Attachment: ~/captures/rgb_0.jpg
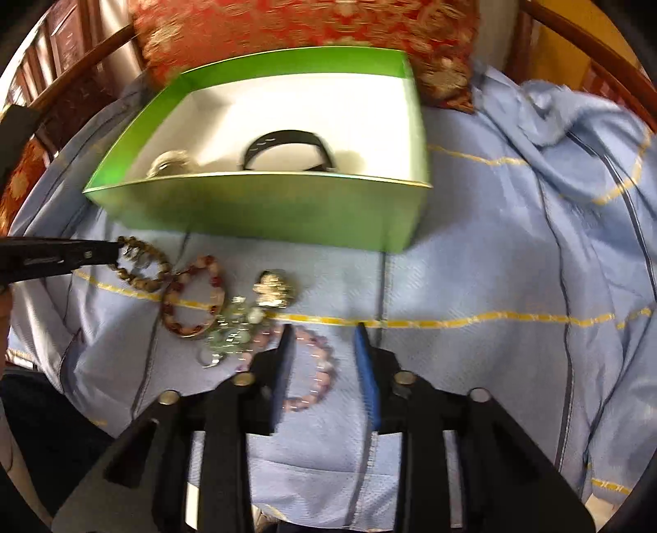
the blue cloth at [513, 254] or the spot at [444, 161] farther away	spot at [444, 161]
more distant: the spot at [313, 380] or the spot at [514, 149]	spot at [514, 149]
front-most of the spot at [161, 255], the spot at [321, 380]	spot at [321, 380]
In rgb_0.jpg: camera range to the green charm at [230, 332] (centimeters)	14.9
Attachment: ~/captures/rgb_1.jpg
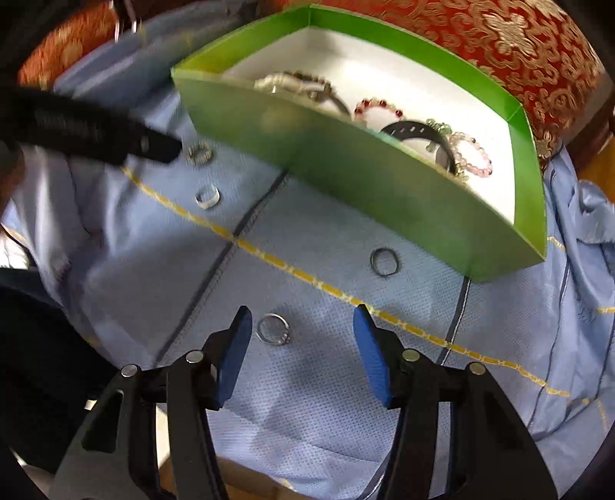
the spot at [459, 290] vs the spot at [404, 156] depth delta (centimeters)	4.7
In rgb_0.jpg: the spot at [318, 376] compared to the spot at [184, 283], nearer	spot at [318, 376]
